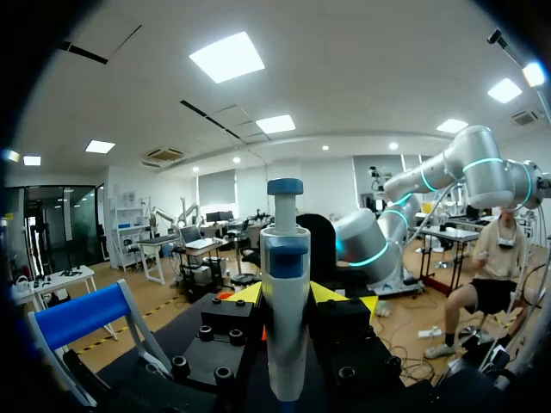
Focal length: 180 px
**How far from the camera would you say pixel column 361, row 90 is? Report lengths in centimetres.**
187.0 centimetres

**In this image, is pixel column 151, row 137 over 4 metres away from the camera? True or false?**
false

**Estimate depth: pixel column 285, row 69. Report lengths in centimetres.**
151.2 centimetres

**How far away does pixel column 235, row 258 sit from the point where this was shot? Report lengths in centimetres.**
403.8 centimetres

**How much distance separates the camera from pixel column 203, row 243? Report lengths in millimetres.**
2230 millimetres

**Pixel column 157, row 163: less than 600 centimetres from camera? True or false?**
true

